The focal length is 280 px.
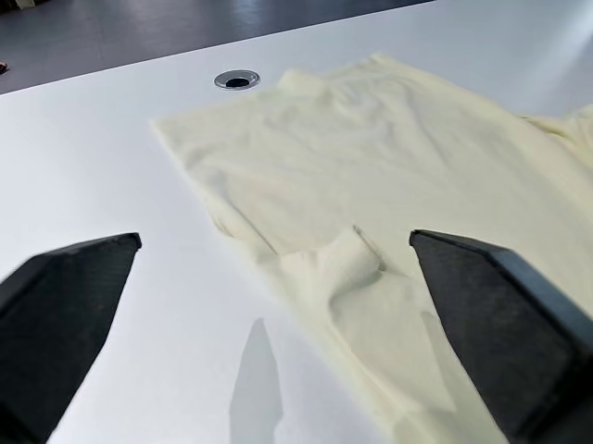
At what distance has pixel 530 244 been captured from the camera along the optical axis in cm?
20.0

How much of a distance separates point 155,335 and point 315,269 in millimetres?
106

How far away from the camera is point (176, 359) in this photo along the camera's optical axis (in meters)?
0.159

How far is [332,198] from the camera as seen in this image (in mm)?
237

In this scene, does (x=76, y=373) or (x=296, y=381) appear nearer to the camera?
(x=76, y=373)

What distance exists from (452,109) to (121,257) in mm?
368

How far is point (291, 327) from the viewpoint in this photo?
0.549 ft

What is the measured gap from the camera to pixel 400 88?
36.1 centimetres

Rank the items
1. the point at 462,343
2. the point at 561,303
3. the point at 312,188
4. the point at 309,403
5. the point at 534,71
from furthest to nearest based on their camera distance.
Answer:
the point at 534,71, the point at 312,188, the point at 309,403, the point at 462,343, the point at 561,303

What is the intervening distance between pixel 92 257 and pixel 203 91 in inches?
13.95

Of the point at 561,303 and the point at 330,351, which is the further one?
the point at 330,351

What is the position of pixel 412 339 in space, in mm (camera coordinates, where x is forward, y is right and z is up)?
(159, 66, -59)

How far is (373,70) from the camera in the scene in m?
0.390

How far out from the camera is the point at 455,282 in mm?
76

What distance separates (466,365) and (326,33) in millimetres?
545

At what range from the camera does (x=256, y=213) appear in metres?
0.227

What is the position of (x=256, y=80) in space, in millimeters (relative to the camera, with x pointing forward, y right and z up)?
(377, -54, 208)

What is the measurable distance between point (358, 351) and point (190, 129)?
28.4 centimetres

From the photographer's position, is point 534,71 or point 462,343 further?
point 534,71

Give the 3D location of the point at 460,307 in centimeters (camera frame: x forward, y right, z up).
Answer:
(7.4, 4.3, -1.9)

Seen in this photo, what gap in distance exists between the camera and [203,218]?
0.226m

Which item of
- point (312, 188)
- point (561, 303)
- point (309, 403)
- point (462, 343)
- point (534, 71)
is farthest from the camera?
point (534, 71)

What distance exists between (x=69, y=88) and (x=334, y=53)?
0.374 metres
